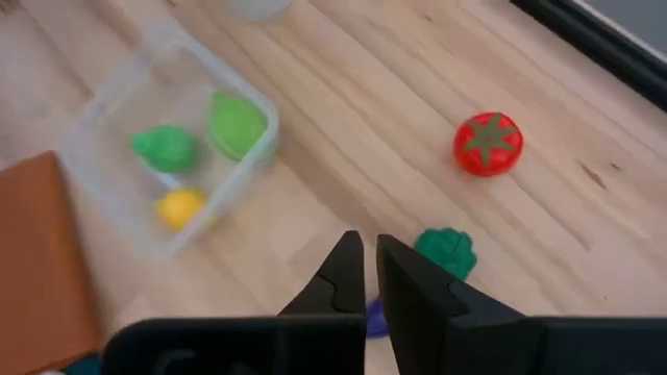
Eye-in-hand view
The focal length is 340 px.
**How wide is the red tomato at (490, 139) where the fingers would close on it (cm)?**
5.3 cm

